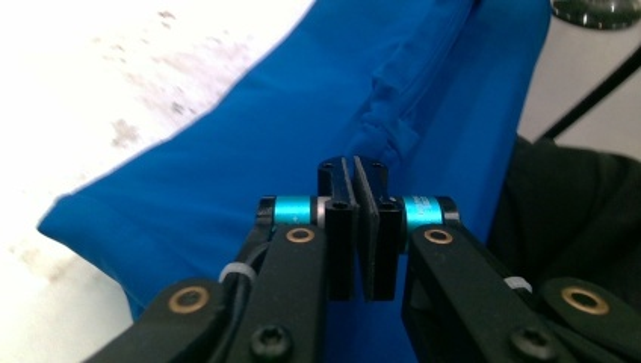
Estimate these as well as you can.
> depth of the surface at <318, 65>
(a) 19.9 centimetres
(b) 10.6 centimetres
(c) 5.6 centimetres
a
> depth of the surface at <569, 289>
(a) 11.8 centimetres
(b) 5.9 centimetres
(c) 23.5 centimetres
b
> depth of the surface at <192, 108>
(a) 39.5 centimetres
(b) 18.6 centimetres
b
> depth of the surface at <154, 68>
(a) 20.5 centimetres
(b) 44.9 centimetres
a
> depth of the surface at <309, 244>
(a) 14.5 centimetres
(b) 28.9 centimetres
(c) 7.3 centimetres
c
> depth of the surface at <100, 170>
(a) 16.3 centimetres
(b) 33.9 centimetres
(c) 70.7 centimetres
a
